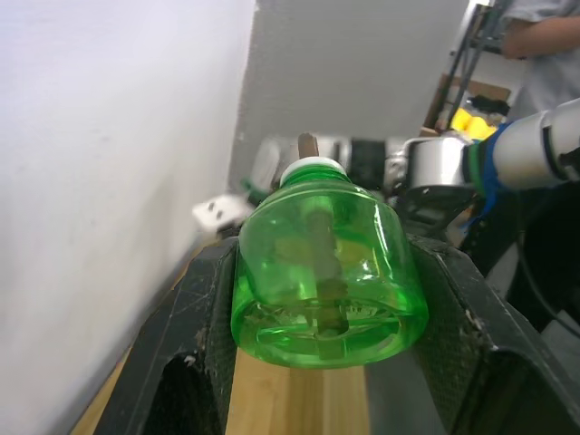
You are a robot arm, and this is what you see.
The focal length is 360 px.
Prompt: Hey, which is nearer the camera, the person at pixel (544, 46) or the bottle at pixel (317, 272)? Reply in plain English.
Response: That's the bottle.

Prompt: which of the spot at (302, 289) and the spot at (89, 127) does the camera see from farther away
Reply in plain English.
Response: Looks like the spot at (89, 127).

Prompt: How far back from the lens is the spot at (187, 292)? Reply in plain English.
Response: The spot at (187, 292) sits about 70 millimetres away.

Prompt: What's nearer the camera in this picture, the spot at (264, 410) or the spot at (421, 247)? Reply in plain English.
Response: The spot at (421, 247) is closer.

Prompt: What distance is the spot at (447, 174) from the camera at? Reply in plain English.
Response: The depth is 311 millimetres.

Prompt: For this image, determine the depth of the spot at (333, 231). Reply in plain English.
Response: Estimated at 79 millimetres.

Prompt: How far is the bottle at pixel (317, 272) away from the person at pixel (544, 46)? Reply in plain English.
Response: Roughly 1134 millimetres.

